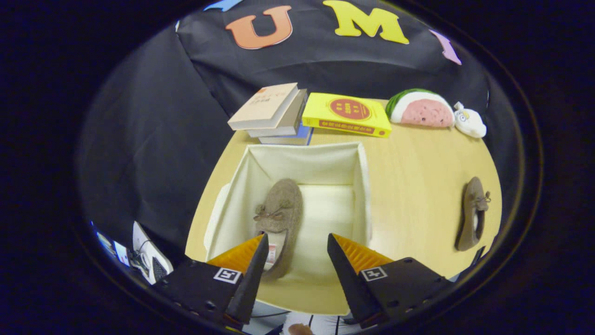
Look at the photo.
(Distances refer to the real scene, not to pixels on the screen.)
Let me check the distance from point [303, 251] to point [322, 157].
21.3 centimetres
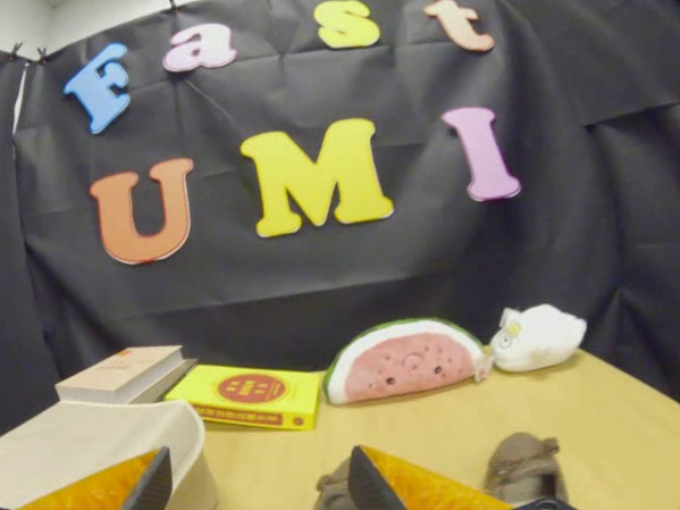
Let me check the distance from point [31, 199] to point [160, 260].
59.2 centimetres
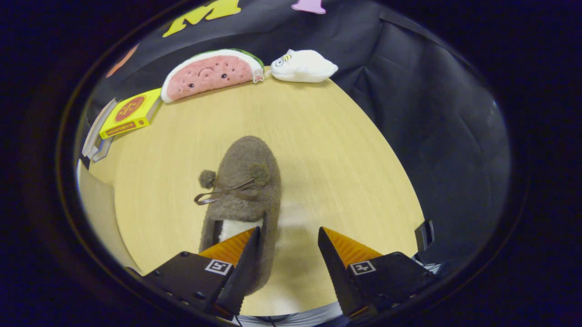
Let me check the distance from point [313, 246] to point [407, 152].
62.9 centimetres
